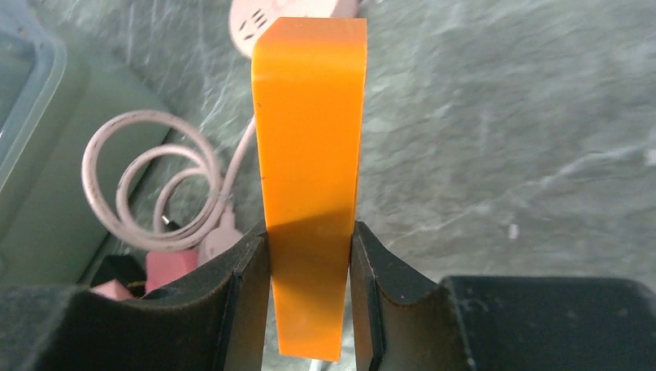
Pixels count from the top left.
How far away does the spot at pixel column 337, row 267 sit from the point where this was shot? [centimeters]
13.6
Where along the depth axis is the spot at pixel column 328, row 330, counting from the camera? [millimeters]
163
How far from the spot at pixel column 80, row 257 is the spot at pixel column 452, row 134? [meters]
0.348
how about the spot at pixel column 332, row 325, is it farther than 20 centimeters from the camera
No
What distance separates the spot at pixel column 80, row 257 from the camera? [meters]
0.333
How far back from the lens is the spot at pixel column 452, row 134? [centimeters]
21.9
